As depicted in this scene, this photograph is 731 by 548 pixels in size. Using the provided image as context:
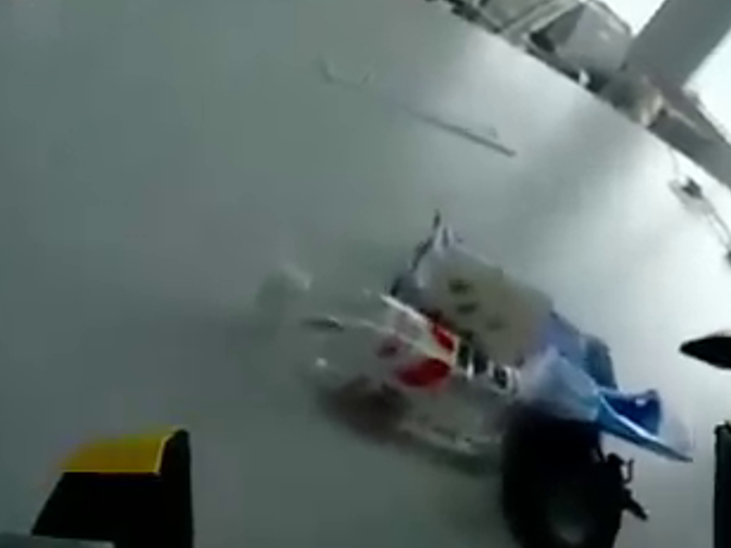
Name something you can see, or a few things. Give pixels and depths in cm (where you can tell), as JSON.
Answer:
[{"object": "clear plastic bottle", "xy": [354, 338]}, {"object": "black coiled cable", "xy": [563, 496]}, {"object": "large white table", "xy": [105, 183], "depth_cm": 31.0}]

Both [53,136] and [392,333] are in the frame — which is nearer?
[392,333]

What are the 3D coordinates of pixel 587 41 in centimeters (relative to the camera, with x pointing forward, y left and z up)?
(216.8, -110.1, 117.0)

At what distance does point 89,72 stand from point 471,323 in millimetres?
374

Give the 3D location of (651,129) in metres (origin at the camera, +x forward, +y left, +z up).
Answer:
(2.155, -1.423, 0.711)

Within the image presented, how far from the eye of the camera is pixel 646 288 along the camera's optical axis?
61.6 centimetres

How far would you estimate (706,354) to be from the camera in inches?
11.08

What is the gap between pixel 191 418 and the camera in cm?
24.7

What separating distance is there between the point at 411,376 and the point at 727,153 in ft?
9.03

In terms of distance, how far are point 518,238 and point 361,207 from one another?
0.20 m

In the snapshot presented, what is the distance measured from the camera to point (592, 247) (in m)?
0.61

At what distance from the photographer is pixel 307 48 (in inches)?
23.00

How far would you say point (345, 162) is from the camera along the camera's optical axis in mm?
462

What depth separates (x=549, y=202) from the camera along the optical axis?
0.63 m

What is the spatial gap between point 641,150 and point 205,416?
1315mm

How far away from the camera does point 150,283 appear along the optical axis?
285 mm

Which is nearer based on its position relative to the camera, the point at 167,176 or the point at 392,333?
the point at 392,333

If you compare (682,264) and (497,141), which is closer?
(497,141)
